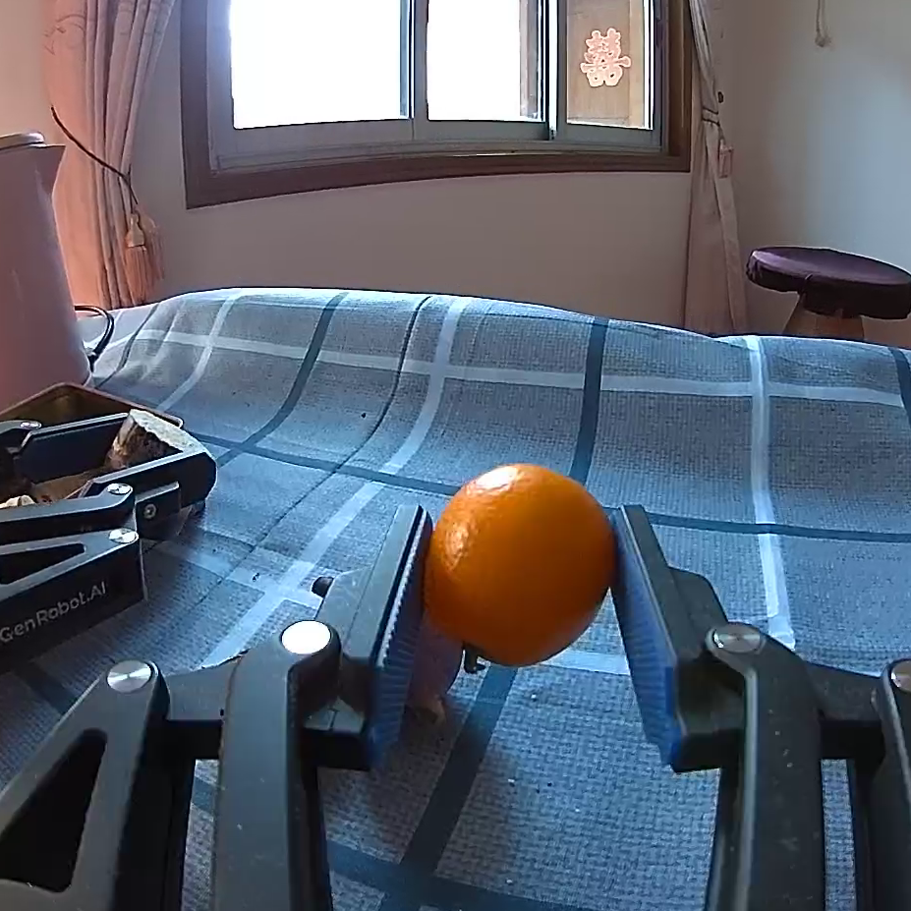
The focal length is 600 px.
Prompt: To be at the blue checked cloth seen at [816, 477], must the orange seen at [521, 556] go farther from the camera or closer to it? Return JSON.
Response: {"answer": "farther"}

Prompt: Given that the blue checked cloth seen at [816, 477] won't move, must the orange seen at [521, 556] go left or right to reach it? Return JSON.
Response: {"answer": "right"}

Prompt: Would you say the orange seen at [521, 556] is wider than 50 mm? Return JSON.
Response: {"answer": false}

